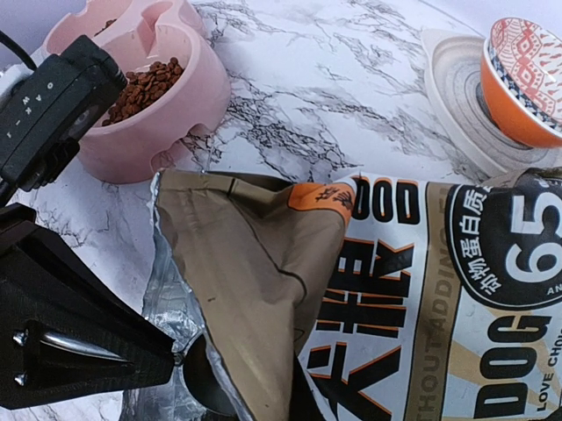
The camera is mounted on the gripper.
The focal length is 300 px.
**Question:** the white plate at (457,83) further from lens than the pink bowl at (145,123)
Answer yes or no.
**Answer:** Yes

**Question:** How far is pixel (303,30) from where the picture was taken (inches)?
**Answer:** About 11 inches from the camera.

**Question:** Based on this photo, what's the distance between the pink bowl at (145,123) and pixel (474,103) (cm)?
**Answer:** ~28 centimeters

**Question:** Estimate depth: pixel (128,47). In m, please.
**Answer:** Pixel (128,47) sits about 0.25 meters away.

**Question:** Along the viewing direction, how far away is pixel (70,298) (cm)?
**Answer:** Maybe 9 centimeters.

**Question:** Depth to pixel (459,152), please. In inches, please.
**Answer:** Estimated at 9 inches.

